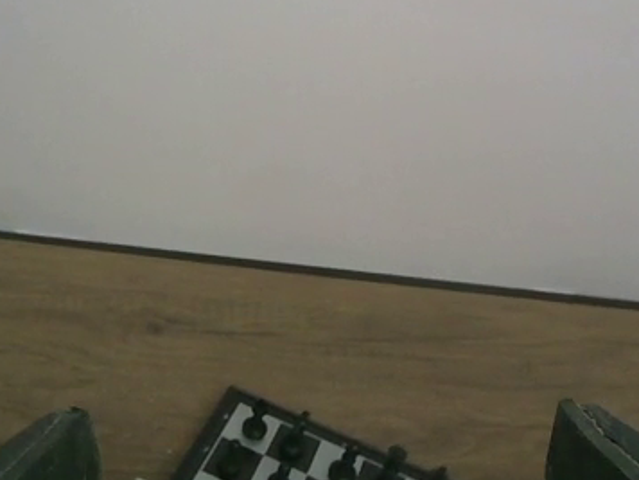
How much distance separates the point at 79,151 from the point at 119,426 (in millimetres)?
251

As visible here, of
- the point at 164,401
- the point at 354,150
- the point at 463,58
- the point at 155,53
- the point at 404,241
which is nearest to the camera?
the point at 164,401

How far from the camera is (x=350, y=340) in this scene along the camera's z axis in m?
0.62

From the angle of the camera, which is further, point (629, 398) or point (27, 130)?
point (629, 398)

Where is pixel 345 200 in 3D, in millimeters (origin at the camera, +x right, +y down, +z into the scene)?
(25, -39, 685)

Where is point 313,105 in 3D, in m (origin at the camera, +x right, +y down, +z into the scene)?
(-0.006, -0.120, 0.619)

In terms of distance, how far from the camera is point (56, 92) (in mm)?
581

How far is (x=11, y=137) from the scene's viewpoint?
0.60m

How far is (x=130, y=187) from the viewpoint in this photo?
0.65 meters

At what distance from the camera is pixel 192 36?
0.57 m

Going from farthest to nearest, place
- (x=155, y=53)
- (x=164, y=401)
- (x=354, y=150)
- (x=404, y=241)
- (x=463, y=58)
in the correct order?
(x=404, y=241) → (x=354, y=150) → (x=463, y=58) → (x=155, y=53) → (x=164, y=401)

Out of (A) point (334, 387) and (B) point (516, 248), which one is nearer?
(A) point (334, 387)

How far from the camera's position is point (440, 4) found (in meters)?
0.58

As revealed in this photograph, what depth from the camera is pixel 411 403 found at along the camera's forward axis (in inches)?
22.76

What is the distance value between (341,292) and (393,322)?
0.190ft

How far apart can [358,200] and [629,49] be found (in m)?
0.28

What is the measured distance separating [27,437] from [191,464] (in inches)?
15.95

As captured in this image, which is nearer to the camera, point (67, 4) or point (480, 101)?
point (67, 4)

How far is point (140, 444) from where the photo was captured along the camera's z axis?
0.49 m

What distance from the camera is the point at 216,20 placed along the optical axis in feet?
1.84

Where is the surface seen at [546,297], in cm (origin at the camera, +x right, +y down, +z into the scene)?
(25.4, 6.4, 79.1)

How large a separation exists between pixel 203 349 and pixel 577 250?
427mm

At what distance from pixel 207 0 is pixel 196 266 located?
239 mm
